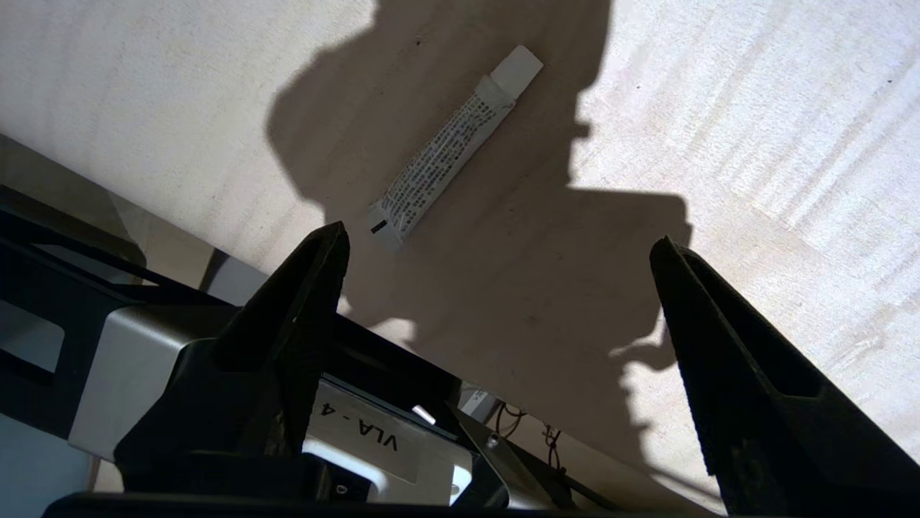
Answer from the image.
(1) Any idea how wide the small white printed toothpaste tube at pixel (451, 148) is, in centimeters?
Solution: 1.2 centimeters.
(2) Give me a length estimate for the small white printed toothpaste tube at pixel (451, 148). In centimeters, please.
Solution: 7.5 centimeters.
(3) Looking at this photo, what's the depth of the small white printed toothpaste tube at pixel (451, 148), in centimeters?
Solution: 13.7 centimeters.
